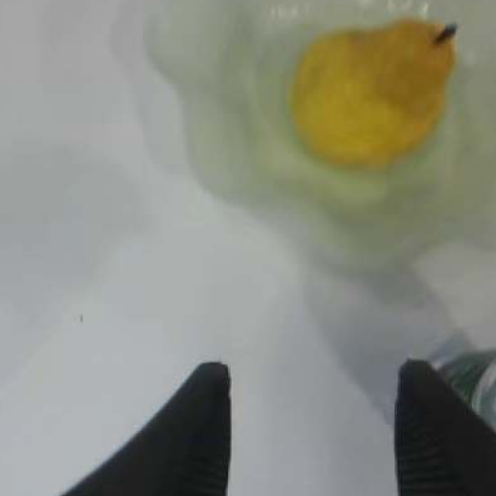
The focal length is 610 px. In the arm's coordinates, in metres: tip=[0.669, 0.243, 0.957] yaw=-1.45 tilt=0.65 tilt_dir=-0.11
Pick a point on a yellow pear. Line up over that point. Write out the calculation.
Yellow pear: pixel (372, 90)
Going straight down, the gripper lands at: (246, 408)
Offset right in the picture ≈ 0.047 m
Offset up in the picture ≈ 0.134 m
Picture right, in the arm's axes = (cos(yaw), sin(yaw)) = (cos(-1.45), sin(-1.45)) = (0.121, -0.993)
Picture up, in the arm's axes = (-sin(yaw), cos(yaw)) = (0.993, 0.121)
Move = offset right × picture right + offset up × picture up = 0.047 × (0.121, -0.993) + 0.134 × (0.993, 0.121) = (0.139, -0.030) m
Target = tip + move = (0.669, 0.243) + (0.139, -0.030) = (0.808, 0.213) m
Distance to move = √(0.139² + (-0.030)²) = 0.142 m
Already lined up (within 0.02 m)? 0.142 ≥ 0.02, so no
